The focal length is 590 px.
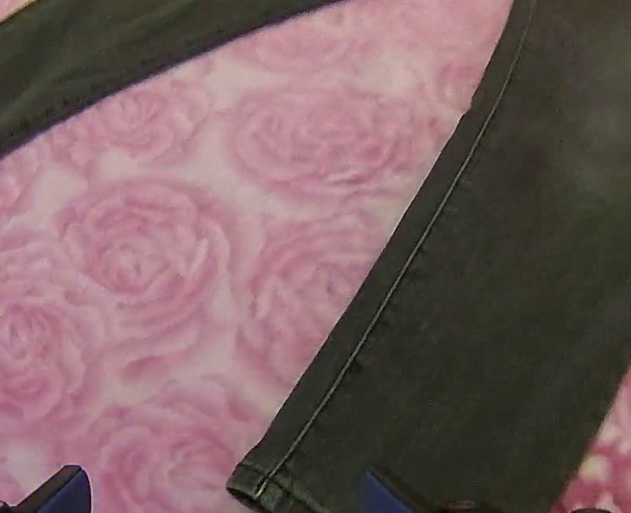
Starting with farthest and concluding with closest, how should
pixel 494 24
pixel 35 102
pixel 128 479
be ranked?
1. pixel 494 24
2. pixel 35 102
3. pixel 128 479

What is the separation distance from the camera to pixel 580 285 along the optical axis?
361 millimetres

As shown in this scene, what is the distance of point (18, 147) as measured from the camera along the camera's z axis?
0.411 m

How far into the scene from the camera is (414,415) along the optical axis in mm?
309

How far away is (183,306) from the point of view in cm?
34.5

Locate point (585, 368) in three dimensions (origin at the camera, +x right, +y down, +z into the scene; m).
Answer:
(0.169, 0.062, 0.332)

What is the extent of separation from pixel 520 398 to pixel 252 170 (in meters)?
0.229

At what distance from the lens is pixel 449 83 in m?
0.462

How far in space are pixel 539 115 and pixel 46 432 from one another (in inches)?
16.44

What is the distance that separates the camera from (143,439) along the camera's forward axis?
0.978ft

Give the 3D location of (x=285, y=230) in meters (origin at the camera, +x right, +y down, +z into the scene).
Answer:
(-0.019, -0.017, 0.377)

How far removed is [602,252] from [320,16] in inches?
12.10

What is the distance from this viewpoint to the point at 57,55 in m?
0.459

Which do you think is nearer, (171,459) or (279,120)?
(171,459)

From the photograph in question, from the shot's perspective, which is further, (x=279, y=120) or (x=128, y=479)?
(x=279, y=120)

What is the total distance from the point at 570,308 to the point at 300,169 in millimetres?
202

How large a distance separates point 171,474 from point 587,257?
0.981 ft

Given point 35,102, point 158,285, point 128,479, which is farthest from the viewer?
point 35,102

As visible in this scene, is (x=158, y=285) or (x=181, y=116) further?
(x=181, y=116)

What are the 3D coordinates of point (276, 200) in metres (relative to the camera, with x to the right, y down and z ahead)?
(-0.025, -0.038, 0.391)

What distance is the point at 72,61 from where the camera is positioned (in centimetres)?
45.5

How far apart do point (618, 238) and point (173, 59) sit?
14.55 inches

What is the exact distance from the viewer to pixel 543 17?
0.500 meters
